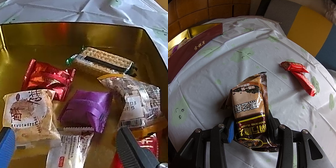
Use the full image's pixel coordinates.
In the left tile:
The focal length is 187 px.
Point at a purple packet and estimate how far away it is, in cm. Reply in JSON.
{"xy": [87, 110], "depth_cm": 20.7}
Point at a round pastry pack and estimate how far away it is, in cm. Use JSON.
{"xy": [30, 113], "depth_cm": 22.0}
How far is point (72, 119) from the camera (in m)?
0.219
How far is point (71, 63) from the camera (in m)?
0.302
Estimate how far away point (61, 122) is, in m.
0.226
